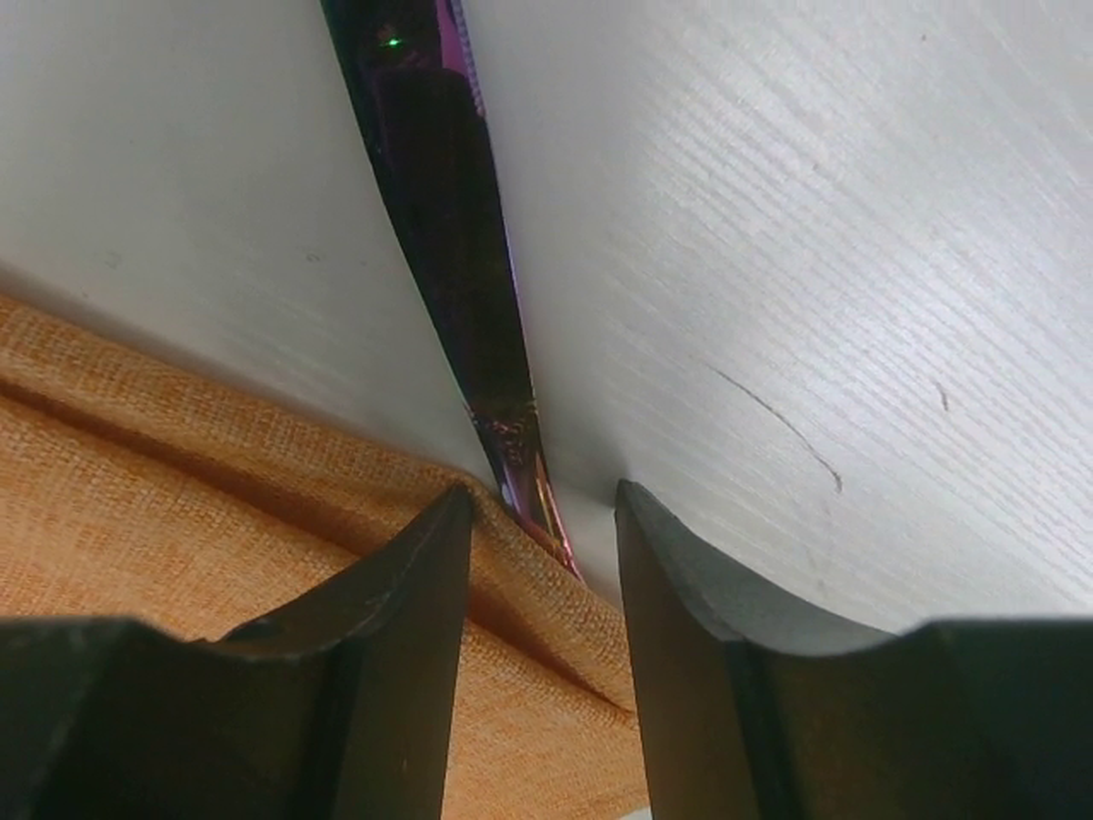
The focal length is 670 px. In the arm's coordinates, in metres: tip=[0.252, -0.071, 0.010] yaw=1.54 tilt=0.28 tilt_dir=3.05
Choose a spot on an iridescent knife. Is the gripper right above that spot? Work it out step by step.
Iridescent knife: pixel (403, 50)
Going straight down, the gripper lands at: (547, 498)
Offset right in the picture ≈ -0.021 m
Offset up in the picture ≈ 0.090 m
Picture right, in the arm's axes = (cos(yaw), sin(yaw)) = (cos(1.54), sin(1.54)) = (0.031, 1.000)
Picture up, in the arm's axes = (-sin(yaw), cos(yaw)) = (-1.000, 0.031)
Move = offset right * picture right + offset up * picture up = -0.021 * (0.031, 1.000) + 0.090 * (-1.000, 0.031) = (-0.091, -0.018) m
Target = tip + move = (0.252, -0.071) + (-0.091, -0.018) = (0.161, -0.089) m
Distance to move = sqrt((-0.091)^2 + (-0.018)^2) = 0.093 m
Lined up (within 0.02 m)? 0.093 >= 0.02, so no
